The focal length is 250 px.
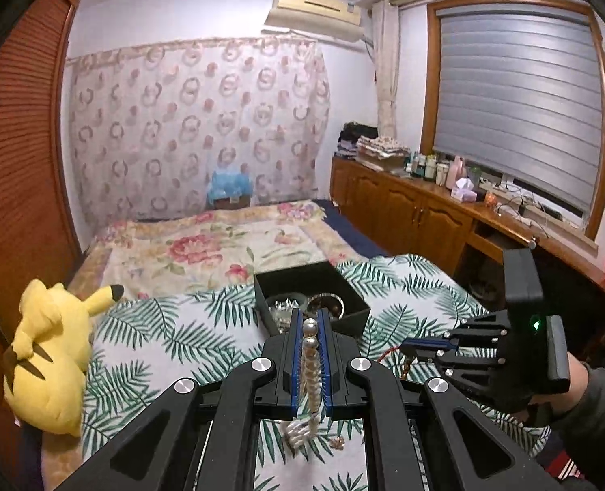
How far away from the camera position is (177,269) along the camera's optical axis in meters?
0.937

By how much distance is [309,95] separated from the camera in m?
1.945

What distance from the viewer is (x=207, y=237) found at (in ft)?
3.951

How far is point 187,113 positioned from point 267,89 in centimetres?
69.1

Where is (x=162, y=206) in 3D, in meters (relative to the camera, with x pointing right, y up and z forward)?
(-1.194, 0.336, 1.883)

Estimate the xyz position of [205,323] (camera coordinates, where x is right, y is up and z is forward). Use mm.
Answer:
(-148, -117, 347)

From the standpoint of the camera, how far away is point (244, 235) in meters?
1.238

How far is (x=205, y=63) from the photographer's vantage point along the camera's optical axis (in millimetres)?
1503

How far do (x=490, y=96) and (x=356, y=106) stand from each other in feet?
4.298

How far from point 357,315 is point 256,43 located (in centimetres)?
223.9

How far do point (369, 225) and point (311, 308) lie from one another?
172.0 centimetres

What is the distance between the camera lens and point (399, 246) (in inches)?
67.15

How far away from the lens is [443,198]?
1287mm

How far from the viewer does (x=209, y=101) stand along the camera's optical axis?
1678 mm

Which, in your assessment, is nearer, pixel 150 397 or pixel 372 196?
pixel 150 397

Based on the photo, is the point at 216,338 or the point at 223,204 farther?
the point at 223,204

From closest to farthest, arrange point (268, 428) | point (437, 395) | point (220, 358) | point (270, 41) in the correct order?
point (437, 395) < point (268, 428) < point (220, 358) < point (270, 41)

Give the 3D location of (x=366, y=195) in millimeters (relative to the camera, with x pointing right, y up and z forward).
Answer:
(519, 412, 1961)

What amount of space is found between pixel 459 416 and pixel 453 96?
2171 mm

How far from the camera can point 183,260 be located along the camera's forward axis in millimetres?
998

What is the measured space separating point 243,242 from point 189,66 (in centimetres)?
157.5

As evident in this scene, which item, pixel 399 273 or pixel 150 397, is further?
pixel 399 273

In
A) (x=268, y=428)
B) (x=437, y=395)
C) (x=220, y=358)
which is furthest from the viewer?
(x=220, y=358)
